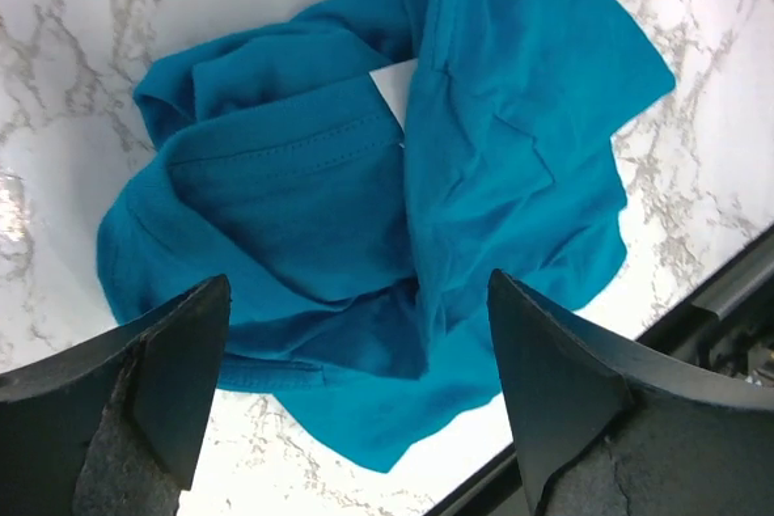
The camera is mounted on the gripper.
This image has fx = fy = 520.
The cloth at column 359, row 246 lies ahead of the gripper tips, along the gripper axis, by 2.2 cm.
